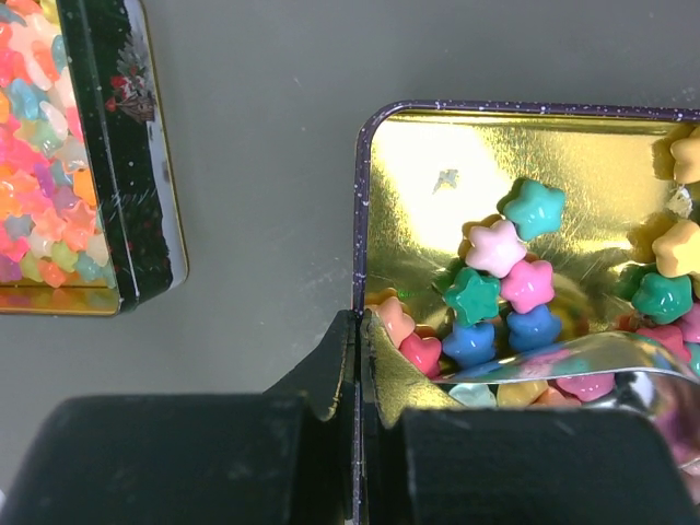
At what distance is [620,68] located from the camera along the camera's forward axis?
0.609ft

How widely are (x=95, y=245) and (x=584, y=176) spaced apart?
27.4 centimetres

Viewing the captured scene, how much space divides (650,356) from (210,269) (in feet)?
0.761

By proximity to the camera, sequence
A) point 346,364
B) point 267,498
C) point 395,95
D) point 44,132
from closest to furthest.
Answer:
point 267,498, point 346,364, point 395,95, point 44,132

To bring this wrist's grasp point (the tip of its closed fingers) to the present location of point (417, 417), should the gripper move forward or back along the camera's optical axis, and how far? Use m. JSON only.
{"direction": "back", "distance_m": 0.116}

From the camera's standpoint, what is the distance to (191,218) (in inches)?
10.15

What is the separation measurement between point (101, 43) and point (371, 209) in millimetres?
155

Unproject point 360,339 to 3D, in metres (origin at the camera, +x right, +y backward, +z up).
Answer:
(0.001, -0.112, -0.020)

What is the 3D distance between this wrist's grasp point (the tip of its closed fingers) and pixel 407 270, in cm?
4.4

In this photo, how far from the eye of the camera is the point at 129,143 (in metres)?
0.221

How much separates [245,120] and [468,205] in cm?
13.3

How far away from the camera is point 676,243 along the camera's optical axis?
0.561 feet

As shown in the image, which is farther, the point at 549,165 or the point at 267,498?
the point at 549,165

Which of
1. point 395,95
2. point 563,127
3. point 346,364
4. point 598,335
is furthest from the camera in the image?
point 395,95

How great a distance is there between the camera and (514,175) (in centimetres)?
17.2

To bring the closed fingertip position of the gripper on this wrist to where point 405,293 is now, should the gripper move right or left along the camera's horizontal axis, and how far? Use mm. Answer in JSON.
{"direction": "right", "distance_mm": 21}

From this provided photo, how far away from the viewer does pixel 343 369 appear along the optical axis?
0.091 m

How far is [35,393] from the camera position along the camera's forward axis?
335 mm

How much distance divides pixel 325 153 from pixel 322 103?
2.5 centimetres

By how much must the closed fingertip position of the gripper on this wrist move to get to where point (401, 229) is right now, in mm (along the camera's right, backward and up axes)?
(19, -30, 33)

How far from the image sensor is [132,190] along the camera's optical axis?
223mm

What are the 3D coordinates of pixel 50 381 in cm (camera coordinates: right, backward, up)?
(-23.6, -32.7, -9.1)

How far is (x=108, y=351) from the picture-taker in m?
0.304

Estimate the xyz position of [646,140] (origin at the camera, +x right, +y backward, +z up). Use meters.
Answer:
(0.115, -0.167, 0.049)

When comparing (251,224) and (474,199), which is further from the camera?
(251,224)

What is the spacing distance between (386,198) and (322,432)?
0.459ft
